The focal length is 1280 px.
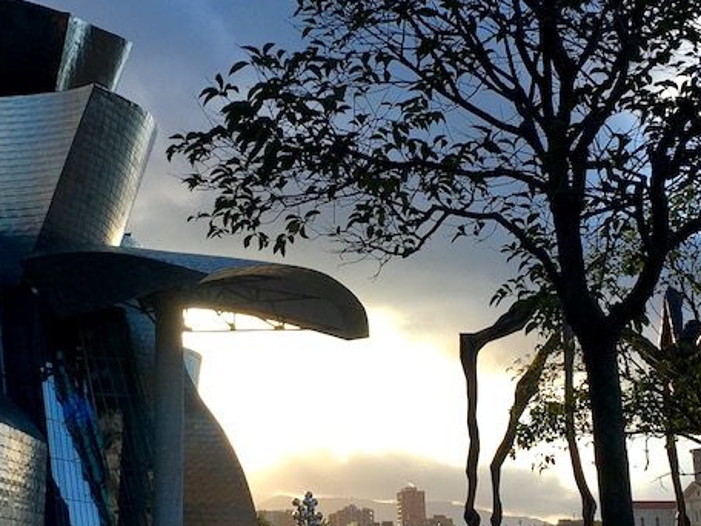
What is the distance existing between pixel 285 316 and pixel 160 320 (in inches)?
179

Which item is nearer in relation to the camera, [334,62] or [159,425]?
[334,62]

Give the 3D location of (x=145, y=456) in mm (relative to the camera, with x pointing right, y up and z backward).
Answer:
(-7439, -6976, -46205)

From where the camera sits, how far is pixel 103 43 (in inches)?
1864

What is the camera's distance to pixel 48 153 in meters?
41.3

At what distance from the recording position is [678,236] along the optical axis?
7947 mm

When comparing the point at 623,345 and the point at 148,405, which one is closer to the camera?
the point at 623,345

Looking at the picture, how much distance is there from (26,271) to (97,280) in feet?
7.54

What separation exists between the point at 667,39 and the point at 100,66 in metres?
41.7

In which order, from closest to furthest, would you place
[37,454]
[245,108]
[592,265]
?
[245,108]
[592,265]
[37,454]

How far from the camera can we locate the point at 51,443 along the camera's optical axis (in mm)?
41448

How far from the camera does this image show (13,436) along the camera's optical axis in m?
35.4

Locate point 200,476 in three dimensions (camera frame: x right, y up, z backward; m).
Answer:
(-6.12, -8.66, -52.10)

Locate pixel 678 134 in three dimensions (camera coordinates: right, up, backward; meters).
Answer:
(1.98, 0.78, -7.80)

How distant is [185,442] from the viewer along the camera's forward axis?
172 feet

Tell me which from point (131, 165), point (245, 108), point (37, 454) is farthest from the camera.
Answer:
point (131, 165)

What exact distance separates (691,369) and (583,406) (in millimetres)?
1610

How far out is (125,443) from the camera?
45632 mm

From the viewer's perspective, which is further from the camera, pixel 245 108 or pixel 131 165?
pixel 131 165

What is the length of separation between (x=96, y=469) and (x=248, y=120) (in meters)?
37.7

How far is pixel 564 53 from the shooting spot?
26.7ft

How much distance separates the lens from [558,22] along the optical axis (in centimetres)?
808

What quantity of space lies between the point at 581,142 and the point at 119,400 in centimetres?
3976
